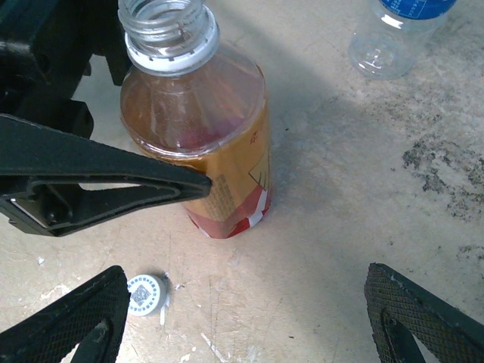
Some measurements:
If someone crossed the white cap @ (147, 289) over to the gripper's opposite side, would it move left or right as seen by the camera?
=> Right.
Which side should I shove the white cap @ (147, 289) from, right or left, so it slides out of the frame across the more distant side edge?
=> Left.
